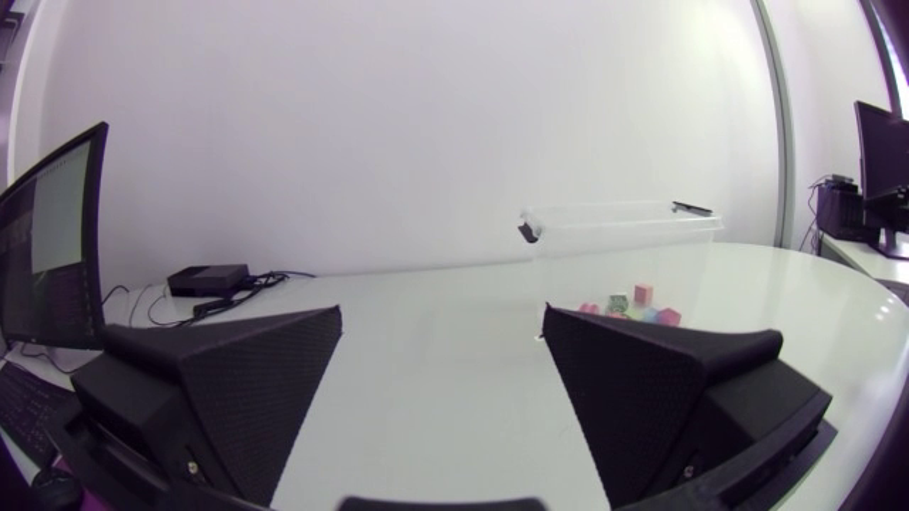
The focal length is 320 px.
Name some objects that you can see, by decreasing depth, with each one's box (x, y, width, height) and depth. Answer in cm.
- black electronic device: [168, 264, 82, 34], 65.1 cm
- colored cube: [606, 294, 23, 20], 36.5 cm
- colored cube: [656, 308, 26, 18], 36.0 cm
- colored cube: [633, 284, 20, 23], 35.7 cm
- clear plastic box: [520, 202, 203, 123], 35.3 cm

